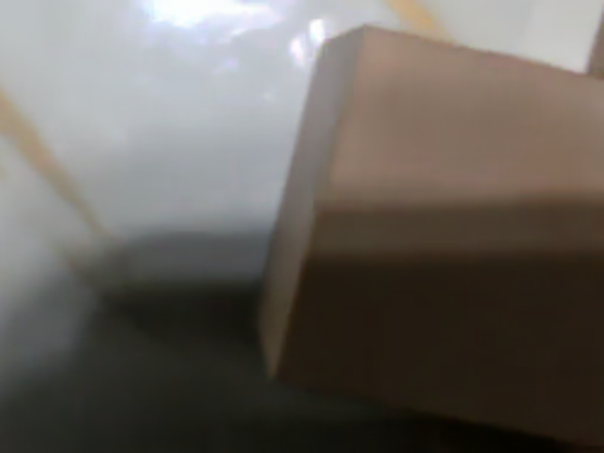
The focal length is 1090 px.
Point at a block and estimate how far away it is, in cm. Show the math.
Location: (489, 189)
Endpoints: (446, 415), (522, 61)
Span in the image = sqrt((522 - 446)^2 + (415 - 61)^2) = 362 px
Real span: about 5.7 cm
Depth = focal length * real span / span in the image = 1090 * 5.7 / 362 = 17.2 cm
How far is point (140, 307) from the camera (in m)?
0.236
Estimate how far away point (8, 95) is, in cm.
22.4
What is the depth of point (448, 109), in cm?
16.9
